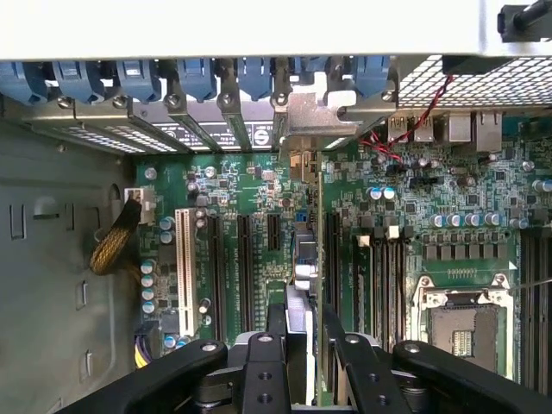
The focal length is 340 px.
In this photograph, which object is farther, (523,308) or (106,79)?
(523,308)

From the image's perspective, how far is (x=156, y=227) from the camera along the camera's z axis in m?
0.239

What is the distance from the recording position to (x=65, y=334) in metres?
0.165

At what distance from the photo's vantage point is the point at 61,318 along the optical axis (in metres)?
0.162

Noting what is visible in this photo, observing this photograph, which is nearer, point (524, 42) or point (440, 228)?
point (524, 42)

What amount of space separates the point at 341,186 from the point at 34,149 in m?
0.179

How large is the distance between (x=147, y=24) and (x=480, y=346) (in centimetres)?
28.4

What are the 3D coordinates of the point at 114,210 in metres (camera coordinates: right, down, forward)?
(-0.105, -0.001, 0.221)

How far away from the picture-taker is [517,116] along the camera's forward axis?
228 millimetres

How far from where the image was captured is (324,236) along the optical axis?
0.786 feet

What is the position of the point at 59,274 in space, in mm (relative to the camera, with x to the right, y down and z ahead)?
(-104, 31, 162)

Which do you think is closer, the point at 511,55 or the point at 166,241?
the point at 511,55

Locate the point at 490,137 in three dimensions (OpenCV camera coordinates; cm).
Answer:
(13.6, -4.6, 21.2)

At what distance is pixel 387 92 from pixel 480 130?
121mm

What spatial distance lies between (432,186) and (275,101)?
16.1 centimetres

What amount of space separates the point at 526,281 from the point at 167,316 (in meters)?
0.257

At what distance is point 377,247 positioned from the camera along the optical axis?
0.238 m

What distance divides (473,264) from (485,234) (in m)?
0.023

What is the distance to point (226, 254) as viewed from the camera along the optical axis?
0.241 meters

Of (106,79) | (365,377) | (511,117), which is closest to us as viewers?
(365,377)

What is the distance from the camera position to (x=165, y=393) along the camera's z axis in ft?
0.275

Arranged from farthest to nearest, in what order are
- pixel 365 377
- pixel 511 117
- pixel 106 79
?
pixel 511 117, pixel 106 79, pixel 365 377

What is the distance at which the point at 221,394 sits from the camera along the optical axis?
9.5 cm
